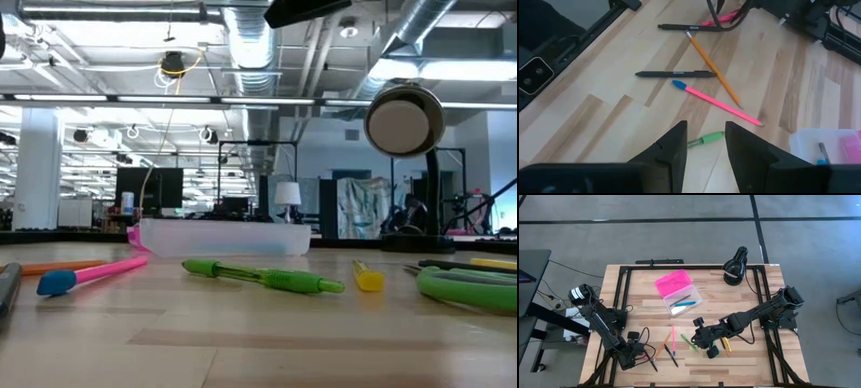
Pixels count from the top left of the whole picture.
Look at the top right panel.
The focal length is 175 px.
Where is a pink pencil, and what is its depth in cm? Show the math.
Position in the image: (717, 102)
Edge pixels: (672, 80), (761, 126)
Size in pixels = sqrt((761 - 672)^2 + (126 - 80)^2) = 100 px
Physical size: about 17.9 cm
Depth = focal length * physical size / size in pixels = 175 * 17.9 / 100 = 31.3 cm
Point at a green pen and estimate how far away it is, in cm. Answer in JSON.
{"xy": [705, 139], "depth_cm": 27.1}
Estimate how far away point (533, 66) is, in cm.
21.4
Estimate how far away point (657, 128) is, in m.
0.268
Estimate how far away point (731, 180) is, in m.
0.267
